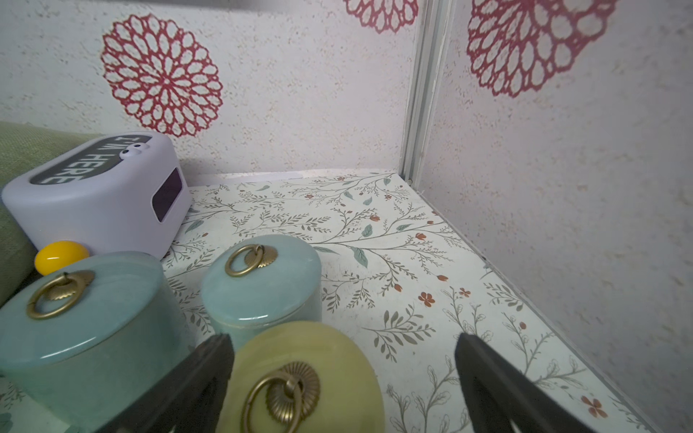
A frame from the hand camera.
> Compute the depth of the floral table @ 394,232 in camera coordinates. Answer in inches. No need to be exact. Reply in plain English.
The scene depth at the floral table @ 394,232 is 14 inches.
> Quick one: depth of the surface at 601,196? Answer in inches. No need to be exact. Reply in plain English.
From where the picture was taken, the surface at 601,196 is about 9 inches away.
> Give me the depth of the surface at 200,279. Answer in inches. No need to be exact. Reply in plain English.
From where the picture was taken, the surface at 200,279 is about 11 inches away.
